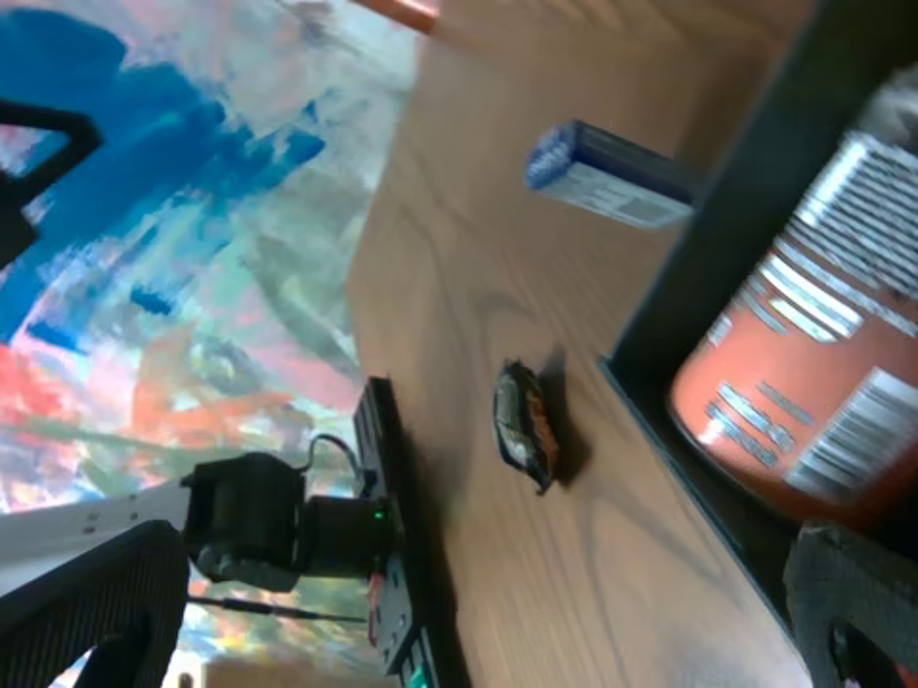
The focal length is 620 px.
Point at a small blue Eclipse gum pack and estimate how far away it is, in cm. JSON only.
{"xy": [593, 171], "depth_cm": 26.7}
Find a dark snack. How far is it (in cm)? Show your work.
Location: (521, 421)
Opposite edges: (503, 368), (542, 494)
Size in pixels = √((542 − 503)² + (494 − 368)²) = 132 px
Real size ≈ 7.7 cm
Depth = focal length × real size / size in pixels = 620 × 7.7 / 132 = 36.2 cm
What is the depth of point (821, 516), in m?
0.15
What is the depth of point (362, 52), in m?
0.84
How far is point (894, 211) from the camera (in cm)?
13.6
